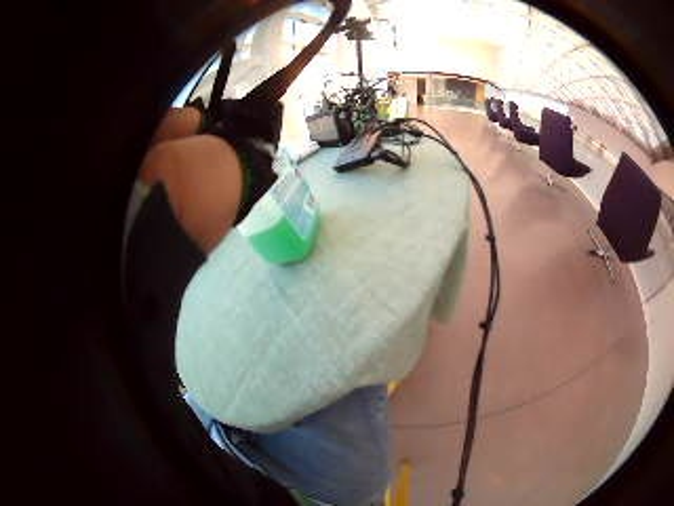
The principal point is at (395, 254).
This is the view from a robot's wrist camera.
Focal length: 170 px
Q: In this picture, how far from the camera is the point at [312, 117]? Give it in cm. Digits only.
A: 30.7
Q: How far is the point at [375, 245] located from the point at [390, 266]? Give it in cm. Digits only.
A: 2.7
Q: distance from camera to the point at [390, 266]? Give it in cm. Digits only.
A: 14.2
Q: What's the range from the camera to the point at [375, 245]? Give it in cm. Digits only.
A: 15.7
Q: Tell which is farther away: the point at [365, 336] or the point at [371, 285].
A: point at [371, 285]
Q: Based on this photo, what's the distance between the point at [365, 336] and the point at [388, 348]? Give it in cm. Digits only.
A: 2.0
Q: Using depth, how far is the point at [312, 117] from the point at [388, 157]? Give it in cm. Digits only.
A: 30.0
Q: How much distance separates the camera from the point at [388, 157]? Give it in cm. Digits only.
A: 21.9
